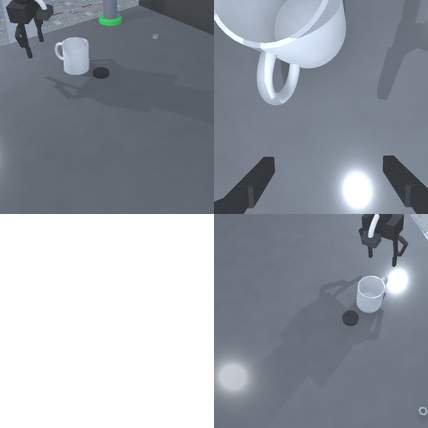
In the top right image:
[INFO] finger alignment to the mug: Left 5.1 cm / up 11.5 cm.
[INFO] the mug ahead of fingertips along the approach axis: 7.5 cm.
